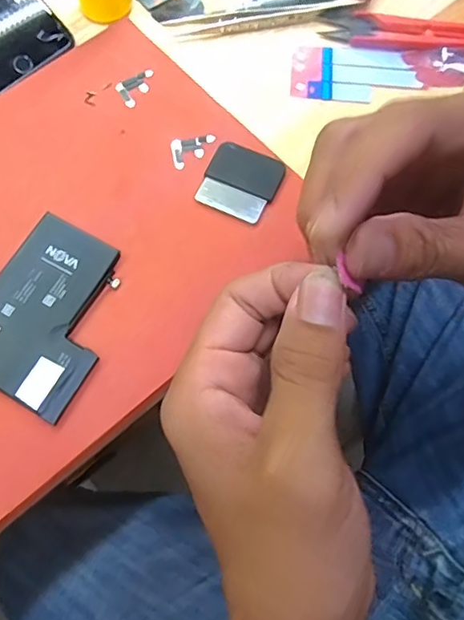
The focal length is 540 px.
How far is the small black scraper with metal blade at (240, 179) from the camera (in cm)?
29.2
